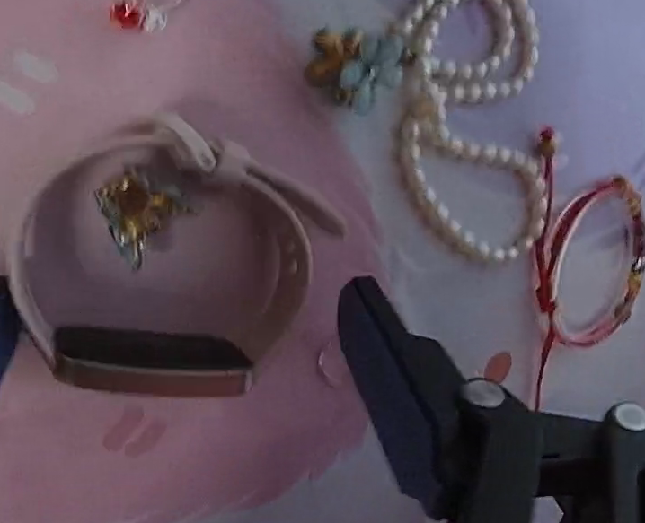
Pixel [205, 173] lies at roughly 121mm from the camera.
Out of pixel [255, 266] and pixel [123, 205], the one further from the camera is pixel [255, 266].
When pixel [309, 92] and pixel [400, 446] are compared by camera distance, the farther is pixel [309, 92].
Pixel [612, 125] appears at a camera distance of 193mm.
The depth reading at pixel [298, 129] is 137mm.
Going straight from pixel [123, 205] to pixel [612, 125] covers 182mm.
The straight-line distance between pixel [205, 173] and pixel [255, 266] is 30mm.
